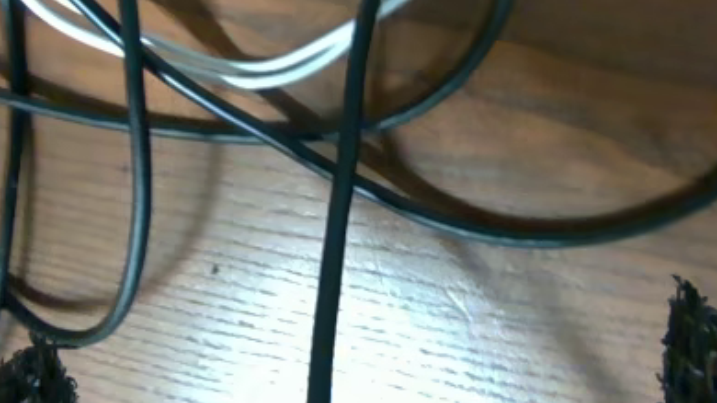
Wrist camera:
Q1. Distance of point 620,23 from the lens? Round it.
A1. 5 inches

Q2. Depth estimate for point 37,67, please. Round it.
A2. 7 inches

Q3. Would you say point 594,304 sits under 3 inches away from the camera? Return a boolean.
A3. false

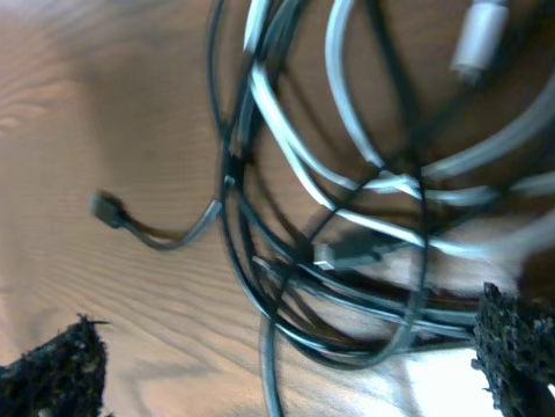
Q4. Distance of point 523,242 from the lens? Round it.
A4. 4 inches

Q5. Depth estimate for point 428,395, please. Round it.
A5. 5 inches

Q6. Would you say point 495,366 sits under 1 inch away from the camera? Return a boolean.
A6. false

